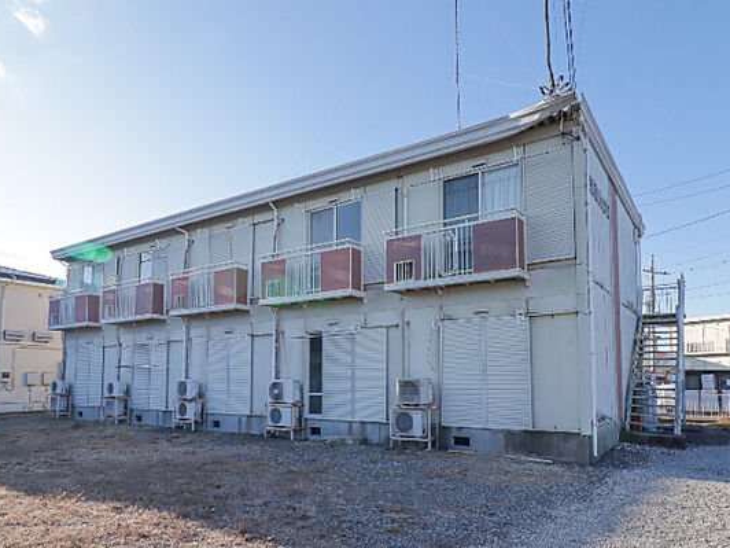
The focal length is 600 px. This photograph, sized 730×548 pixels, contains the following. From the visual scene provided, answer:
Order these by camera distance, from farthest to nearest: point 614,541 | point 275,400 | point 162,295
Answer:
point 162,295 > point 275,400 > point 614,541

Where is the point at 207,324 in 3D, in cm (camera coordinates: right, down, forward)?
(-433, 140, 1647)

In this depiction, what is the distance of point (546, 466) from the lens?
31.7 feet

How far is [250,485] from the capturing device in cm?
799

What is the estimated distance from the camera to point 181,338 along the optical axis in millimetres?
17106

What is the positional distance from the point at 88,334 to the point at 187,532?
16.8m

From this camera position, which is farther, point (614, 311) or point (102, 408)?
point (102, 408)

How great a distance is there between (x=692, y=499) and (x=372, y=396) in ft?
22.1

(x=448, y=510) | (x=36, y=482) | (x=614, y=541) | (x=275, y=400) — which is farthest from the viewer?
(x=275, y=400)

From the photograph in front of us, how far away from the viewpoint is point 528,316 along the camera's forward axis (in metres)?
10.9

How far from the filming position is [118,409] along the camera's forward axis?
18169mm

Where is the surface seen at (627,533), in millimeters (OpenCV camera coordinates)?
(2599, 2564, 5847)

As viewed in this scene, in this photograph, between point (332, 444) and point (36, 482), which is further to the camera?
point (332, 444)

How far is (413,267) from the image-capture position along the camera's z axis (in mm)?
11886

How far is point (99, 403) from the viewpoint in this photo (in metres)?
19.6

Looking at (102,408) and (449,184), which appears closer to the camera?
(449,184)

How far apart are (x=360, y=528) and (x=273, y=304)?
28.4ft

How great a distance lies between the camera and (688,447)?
11.8 meters

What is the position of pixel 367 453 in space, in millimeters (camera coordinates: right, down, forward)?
(41, 3375, 11172)

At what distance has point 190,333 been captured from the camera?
16899mm

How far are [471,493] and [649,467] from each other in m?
3.93

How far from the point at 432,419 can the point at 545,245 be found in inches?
159

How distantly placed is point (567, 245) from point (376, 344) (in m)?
4.55
